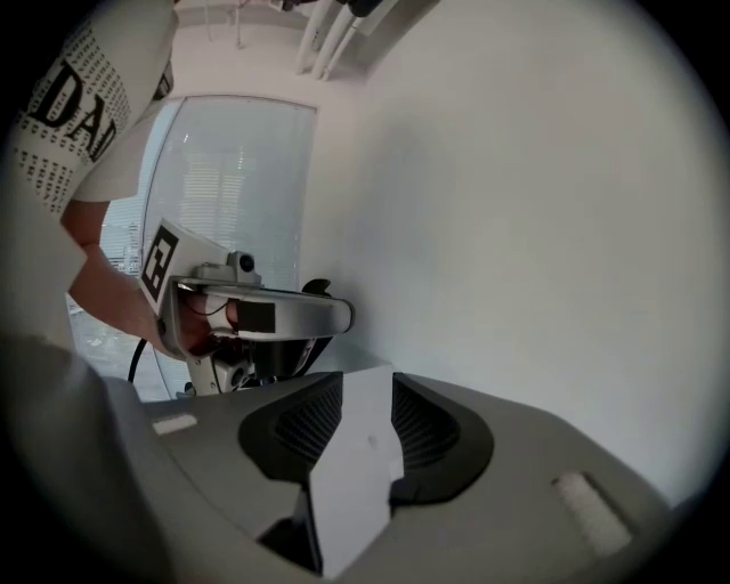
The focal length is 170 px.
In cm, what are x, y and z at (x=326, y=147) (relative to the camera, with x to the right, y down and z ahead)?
(-28.3, -101.5, 101.5)

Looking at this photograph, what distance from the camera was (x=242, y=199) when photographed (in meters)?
0.865

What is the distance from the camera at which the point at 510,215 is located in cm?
28.6

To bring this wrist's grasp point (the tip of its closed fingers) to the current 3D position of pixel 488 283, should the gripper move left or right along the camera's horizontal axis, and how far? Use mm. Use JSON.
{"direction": "right", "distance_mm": 286}

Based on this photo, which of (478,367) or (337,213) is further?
(337,213)

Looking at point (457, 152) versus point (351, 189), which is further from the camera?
point (351, 189)

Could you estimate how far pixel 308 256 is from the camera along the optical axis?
1.124 metres

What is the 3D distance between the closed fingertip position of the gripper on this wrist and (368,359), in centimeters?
75.8

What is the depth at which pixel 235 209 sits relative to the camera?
0.859 m

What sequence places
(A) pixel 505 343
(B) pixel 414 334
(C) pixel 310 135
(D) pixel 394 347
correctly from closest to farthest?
(A) pixel 505 343, (B) pixel 414 334, (D) pixel 394 347, (C) pixel 310 135

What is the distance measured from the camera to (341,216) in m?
1.166

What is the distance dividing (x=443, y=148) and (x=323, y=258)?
95.0 cm

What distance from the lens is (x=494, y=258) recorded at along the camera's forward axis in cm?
33.0

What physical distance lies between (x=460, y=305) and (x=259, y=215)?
1172mm

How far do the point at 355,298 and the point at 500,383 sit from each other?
0.763m

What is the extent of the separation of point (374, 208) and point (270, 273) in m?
0.767

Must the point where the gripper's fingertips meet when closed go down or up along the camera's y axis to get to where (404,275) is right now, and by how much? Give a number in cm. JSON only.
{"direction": "up", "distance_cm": 10.3}

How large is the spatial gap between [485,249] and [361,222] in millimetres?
694

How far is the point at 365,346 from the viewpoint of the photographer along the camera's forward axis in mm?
844

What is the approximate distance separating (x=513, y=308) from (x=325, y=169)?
1306 mm

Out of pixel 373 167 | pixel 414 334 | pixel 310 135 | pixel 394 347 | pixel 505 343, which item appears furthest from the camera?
pixel 310 135

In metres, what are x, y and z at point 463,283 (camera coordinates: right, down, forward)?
(0.247, -0.015, 0.404)

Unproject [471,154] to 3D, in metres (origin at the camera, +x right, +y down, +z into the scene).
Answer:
(0.275, -0.352, 0.339)

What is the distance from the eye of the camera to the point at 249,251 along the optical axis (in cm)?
94.9

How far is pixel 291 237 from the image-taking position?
1.056m

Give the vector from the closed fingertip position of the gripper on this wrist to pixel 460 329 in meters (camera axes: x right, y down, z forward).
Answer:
(0.253, 0.051, 0.305)

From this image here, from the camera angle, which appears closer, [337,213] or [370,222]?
[370,222]
